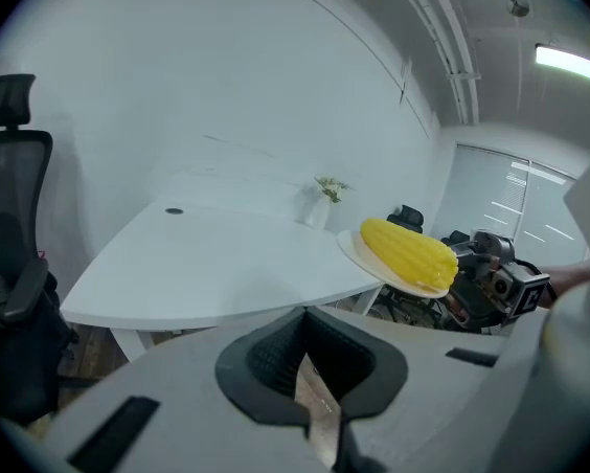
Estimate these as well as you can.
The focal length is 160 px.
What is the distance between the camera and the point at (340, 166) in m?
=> 0.983 m
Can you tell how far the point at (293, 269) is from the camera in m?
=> 0.412 m
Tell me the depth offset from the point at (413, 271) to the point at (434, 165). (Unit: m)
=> 1.688 m
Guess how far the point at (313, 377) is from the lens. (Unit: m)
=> 0.802 m
